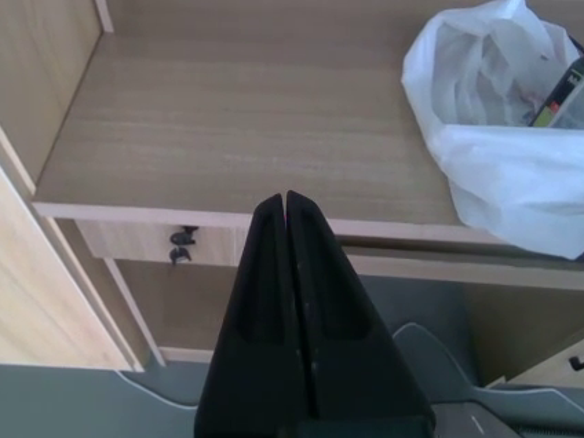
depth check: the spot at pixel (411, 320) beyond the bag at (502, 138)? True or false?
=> True
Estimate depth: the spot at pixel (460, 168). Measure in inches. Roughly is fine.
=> About 18 inches from the camera.
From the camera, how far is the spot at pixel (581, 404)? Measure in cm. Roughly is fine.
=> I'd estimate 107 centimeters.
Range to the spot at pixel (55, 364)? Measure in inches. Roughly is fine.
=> The spot at pixel (55, 364) sits about 34 inches away.
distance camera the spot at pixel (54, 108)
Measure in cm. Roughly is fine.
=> Roughly 49 centimeters.
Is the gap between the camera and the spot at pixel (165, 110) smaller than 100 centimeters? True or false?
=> True
